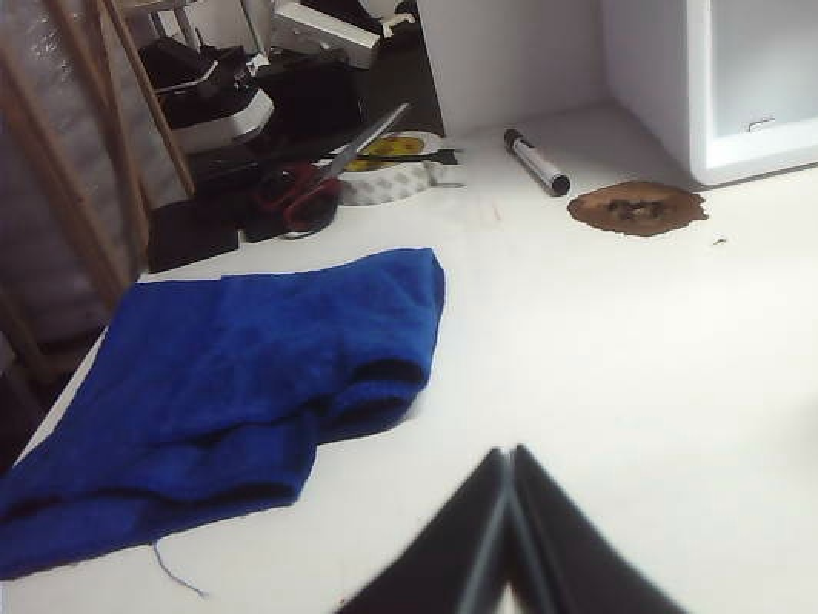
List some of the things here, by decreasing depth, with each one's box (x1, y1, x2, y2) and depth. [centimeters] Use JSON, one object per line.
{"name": "white tape roll", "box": [340, 132, 463, 206], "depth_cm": 62.3}
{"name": "red scissors", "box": [254, 103, 411, 237], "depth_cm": 60.3}
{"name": "black marker", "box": [504, 129, 570, 195], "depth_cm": 56.5}
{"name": "blue cloth", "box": [0, 249, 444, 579], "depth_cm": 37.3}

